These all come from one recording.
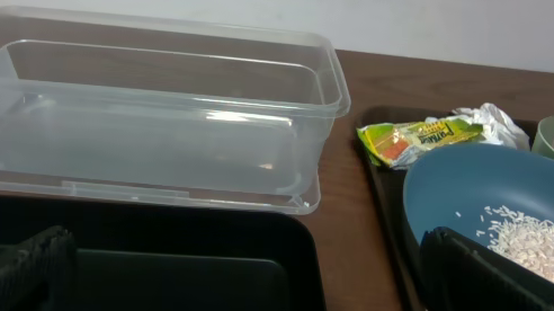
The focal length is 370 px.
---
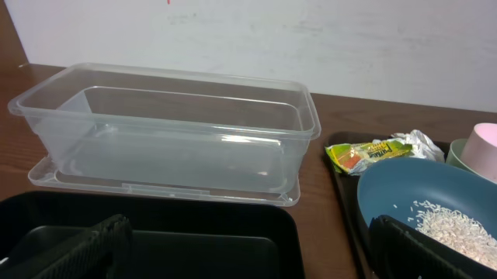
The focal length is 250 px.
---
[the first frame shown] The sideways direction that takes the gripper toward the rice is right.
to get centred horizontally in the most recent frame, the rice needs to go left.
